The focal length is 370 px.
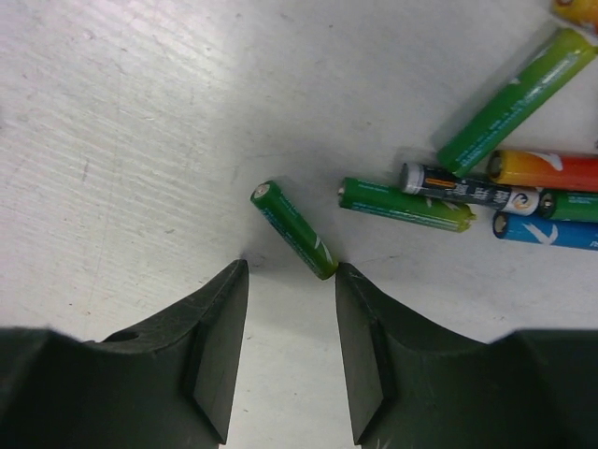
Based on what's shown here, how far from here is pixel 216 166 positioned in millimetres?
123

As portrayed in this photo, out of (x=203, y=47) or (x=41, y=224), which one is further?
(x=41, y=224)

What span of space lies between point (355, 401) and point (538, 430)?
2.89 inches

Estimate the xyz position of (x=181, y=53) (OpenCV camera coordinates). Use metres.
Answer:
(-0.032, -0.047, 0.101)

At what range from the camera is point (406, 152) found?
0.376 ft

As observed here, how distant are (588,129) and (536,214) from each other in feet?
0.09

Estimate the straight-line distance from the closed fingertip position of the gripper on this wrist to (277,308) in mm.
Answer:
27

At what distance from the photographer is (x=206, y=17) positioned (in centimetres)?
9.5

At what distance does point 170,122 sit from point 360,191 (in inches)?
2.47

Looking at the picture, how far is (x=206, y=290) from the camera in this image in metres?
0.11

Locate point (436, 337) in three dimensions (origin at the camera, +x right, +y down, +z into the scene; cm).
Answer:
(2.8, 2.3, 7.3)

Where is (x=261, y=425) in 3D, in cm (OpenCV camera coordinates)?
(-2.4, 13.6, 24.7)

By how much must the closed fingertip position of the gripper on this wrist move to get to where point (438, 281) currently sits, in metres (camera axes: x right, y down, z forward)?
(0.061, 0.005, 0.000)

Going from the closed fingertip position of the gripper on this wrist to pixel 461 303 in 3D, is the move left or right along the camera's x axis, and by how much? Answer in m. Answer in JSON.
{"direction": "right", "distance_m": 0.073}

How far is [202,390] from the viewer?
0.08m

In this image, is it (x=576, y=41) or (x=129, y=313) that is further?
(x=129, y=313)

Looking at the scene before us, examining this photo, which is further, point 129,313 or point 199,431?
point 129,313

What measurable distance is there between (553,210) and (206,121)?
112 millimetres

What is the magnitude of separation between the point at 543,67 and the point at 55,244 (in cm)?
17.9

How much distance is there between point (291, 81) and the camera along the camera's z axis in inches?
4.08

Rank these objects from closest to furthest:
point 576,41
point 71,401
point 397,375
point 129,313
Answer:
point 71,401 < point 397,375 < point 576,41 < point 129,313

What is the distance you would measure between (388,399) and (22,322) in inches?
7.94

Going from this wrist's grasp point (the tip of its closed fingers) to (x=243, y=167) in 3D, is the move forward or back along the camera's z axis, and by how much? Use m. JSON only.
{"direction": "back", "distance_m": 0.027}

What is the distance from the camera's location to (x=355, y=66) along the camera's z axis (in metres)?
0.10

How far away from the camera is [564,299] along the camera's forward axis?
15.1cm

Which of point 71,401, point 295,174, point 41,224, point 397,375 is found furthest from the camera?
point 41,224

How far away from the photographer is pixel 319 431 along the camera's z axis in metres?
0.25
